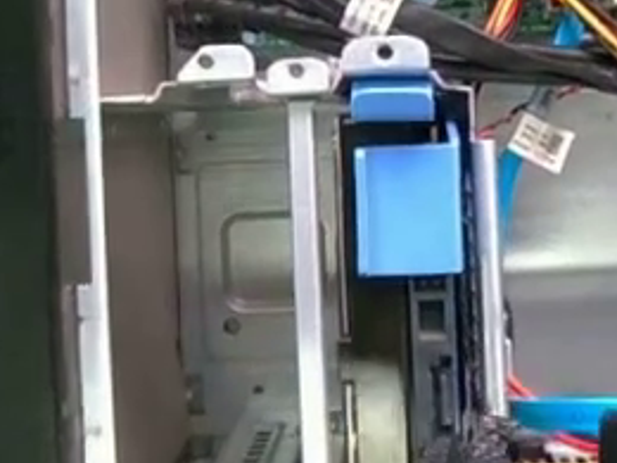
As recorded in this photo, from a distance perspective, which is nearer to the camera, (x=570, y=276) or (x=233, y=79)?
(x=233, y=79)

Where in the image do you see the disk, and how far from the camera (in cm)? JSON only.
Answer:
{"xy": [404, 210], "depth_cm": 18.8}

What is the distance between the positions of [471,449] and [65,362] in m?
0.077

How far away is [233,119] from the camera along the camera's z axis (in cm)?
34.4

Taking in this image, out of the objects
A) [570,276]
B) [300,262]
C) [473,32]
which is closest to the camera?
[300,262]

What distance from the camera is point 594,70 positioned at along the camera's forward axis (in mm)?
264

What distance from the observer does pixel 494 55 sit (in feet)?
0.842

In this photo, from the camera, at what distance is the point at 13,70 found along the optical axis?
176 millimetres

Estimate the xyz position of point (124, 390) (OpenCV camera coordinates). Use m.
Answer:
(-0.050, 0.043, 0.273)

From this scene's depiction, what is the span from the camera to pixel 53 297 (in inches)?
7.16

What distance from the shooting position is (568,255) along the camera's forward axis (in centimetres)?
34.2

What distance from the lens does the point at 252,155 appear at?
34.6 centimetres

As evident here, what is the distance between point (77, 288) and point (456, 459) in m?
0.078

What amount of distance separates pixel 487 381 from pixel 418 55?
71 millimetres

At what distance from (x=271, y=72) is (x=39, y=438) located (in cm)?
8.1

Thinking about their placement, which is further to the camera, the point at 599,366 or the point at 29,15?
the point at 599,366

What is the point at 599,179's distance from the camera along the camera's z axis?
33.8 cm

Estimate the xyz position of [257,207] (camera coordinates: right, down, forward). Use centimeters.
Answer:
(-1.8, -0.9, 34.8)
